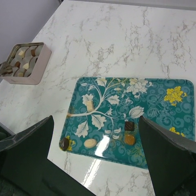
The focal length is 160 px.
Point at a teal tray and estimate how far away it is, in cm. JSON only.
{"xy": [159, 118], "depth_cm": 45.2}
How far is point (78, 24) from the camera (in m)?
0.747
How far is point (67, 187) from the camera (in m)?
0.452
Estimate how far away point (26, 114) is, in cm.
61.5
